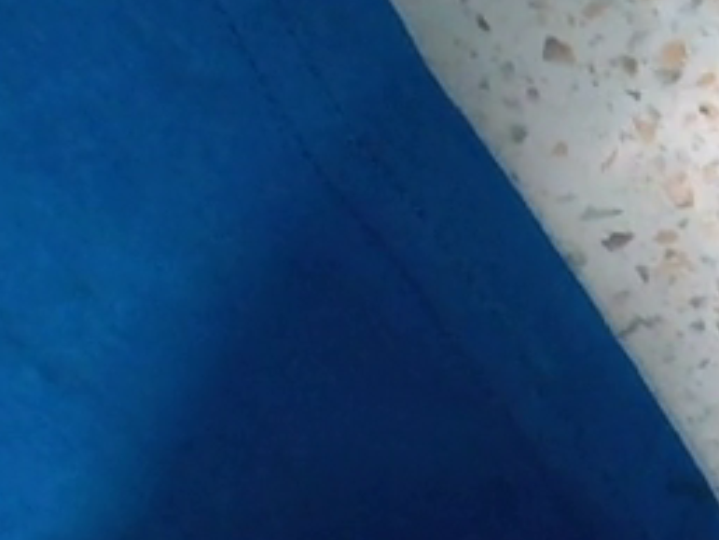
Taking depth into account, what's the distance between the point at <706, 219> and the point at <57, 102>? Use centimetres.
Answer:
~8.2 cm
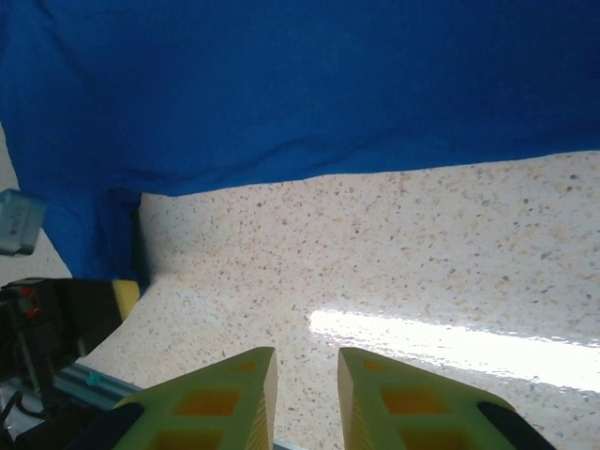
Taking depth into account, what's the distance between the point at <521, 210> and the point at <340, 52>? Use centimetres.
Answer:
~12.9 cm
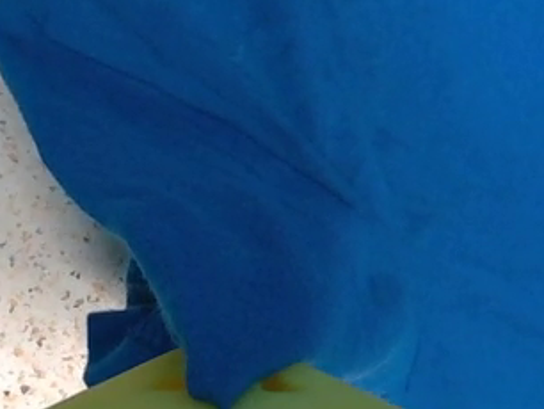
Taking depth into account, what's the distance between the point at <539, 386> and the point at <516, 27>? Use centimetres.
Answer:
~16.9 cm
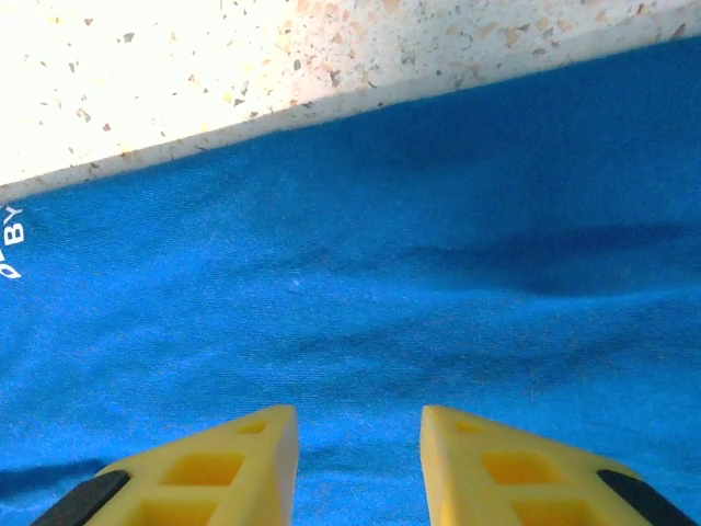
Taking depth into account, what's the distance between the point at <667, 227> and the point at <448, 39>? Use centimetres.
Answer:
~6.6 cm
